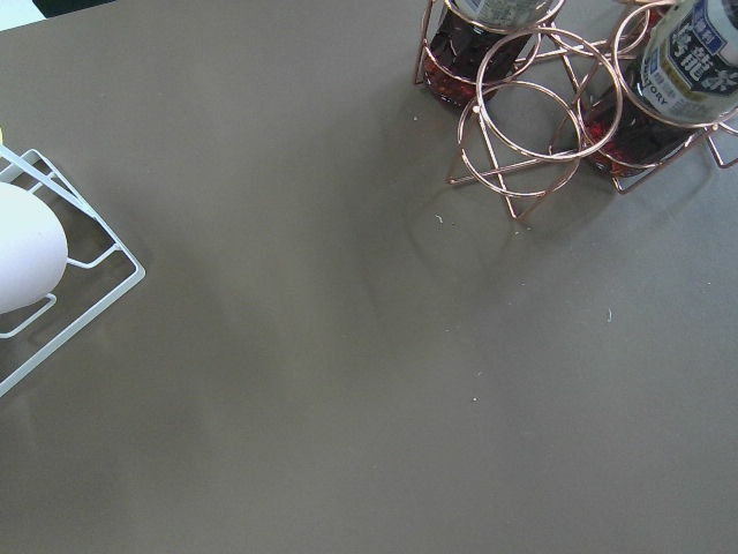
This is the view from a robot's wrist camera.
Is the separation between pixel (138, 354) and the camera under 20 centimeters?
no
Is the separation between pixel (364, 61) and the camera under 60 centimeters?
yes
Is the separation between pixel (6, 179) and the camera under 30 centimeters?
no
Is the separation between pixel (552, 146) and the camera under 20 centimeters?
no
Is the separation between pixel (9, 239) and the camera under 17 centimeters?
no
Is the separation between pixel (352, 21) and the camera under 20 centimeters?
no
